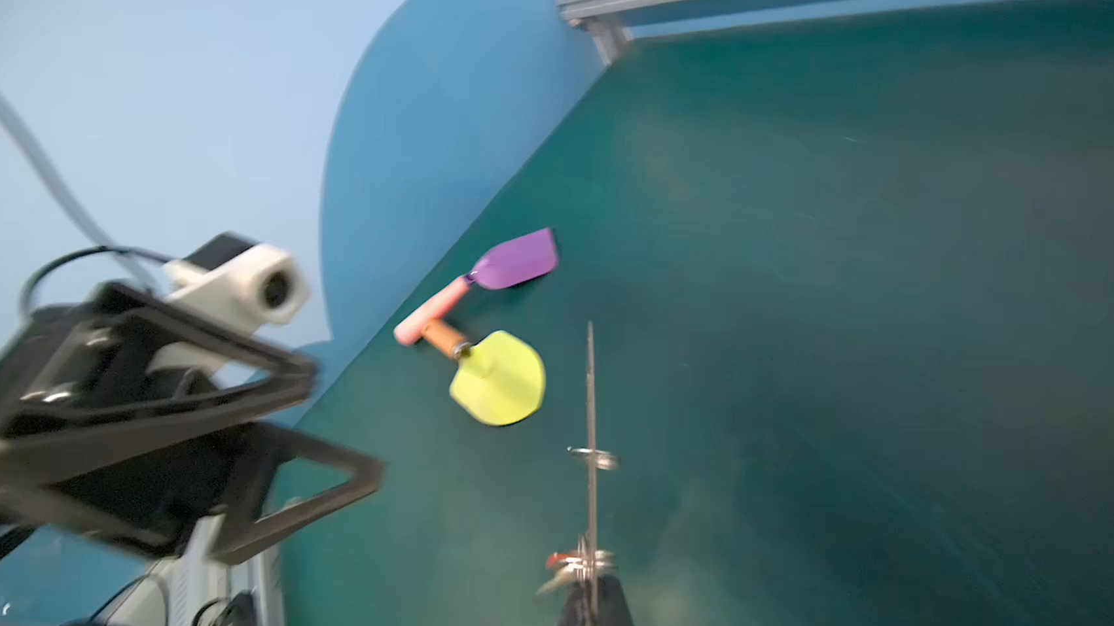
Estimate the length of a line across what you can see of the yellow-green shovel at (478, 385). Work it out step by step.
Actual size ≈ 7.2 cm
Edge pixels: (473, 416), (487, 336)
Apparent size = √((487 − 473)² + (416 − 336)²) = 81 px
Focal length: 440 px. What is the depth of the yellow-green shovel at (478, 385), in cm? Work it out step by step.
Distance from the camera = focal length × actual size ÷ apparent size = 440 × 7.2 ÷ 81 = 39.1 cm
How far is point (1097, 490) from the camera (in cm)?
17.8
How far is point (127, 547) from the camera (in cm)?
18.4
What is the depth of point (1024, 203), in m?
0.248
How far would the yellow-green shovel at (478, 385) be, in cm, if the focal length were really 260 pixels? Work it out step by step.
Distance from the camera = focal length × actual size ÷ apparent size = 260 × 7.2 ÷ 81 = 23.1 cm
